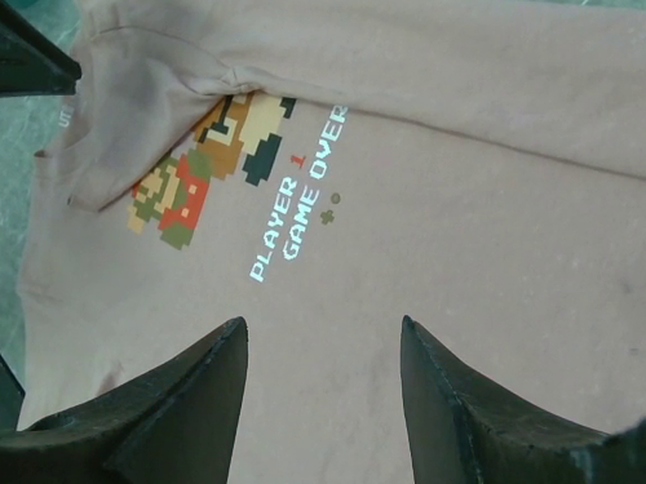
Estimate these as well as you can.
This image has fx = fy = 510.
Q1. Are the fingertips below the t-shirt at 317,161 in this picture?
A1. yes

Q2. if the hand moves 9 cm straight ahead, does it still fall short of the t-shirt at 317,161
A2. yes

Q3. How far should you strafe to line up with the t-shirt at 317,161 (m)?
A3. left 0.013

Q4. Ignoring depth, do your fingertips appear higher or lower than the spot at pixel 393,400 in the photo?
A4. higher

